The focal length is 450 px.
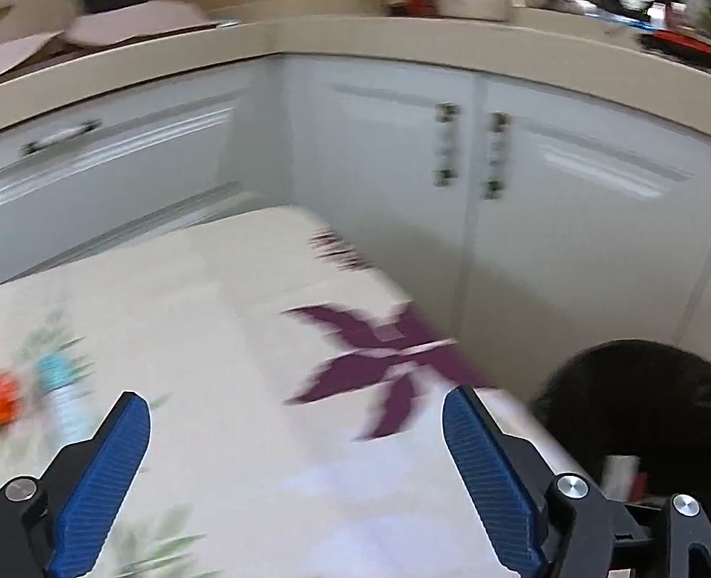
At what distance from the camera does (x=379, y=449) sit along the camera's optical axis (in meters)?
0.212

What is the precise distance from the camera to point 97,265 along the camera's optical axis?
354 millimetres

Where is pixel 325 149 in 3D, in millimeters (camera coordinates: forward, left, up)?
(768, 50, 249)

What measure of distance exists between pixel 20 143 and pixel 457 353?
599 mm

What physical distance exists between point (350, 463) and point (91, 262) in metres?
0.304

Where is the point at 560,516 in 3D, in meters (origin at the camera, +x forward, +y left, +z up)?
(0.072, -0.041, -0.043)

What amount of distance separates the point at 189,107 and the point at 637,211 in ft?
2.184

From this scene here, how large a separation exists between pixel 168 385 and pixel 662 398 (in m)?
0.449

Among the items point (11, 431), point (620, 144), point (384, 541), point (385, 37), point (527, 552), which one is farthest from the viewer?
point (385, 37)

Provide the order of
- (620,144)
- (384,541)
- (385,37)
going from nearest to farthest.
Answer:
(384,541), (620,144), (385,37)

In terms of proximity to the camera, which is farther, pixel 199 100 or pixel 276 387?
pixel 199 100

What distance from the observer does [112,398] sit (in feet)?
0.762

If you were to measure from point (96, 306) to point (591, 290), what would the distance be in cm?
56.7

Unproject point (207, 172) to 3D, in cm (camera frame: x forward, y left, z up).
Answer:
(72.4, 25.4, 20.5)

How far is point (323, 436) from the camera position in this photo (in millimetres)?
218

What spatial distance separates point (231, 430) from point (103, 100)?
55.1 centimetres

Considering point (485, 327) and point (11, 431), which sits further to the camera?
point (485, 327)

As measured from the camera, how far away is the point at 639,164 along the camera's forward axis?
16.50 inches

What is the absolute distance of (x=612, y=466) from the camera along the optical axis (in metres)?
0.354

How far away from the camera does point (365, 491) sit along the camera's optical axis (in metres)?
0.193

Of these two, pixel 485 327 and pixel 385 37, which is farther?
pixel 485 327

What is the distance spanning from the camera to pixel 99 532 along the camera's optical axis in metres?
0.071

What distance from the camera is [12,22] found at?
67.9cm
